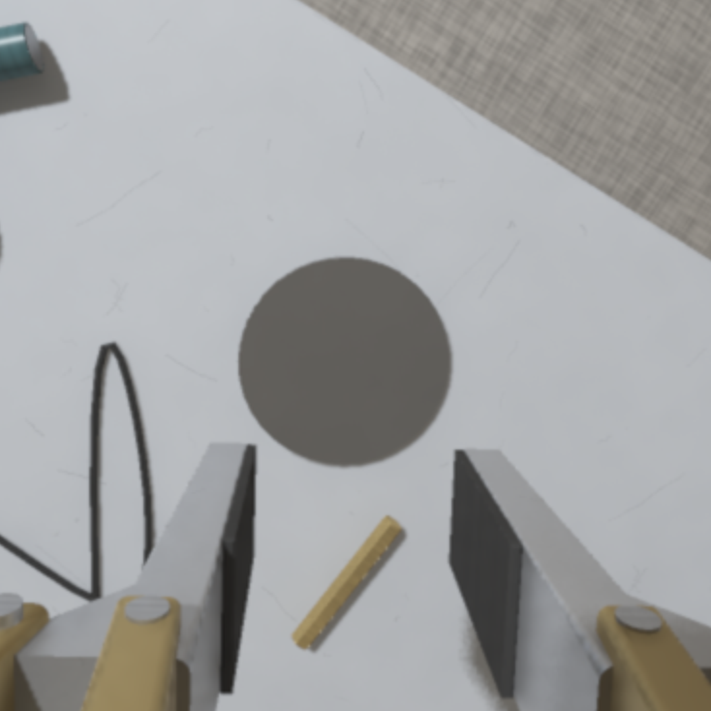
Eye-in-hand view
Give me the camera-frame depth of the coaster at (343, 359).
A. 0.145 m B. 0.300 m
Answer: B
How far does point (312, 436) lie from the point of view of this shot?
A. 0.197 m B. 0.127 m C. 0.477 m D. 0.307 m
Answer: D
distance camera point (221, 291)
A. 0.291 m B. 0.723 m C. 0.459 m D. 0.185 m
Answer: A
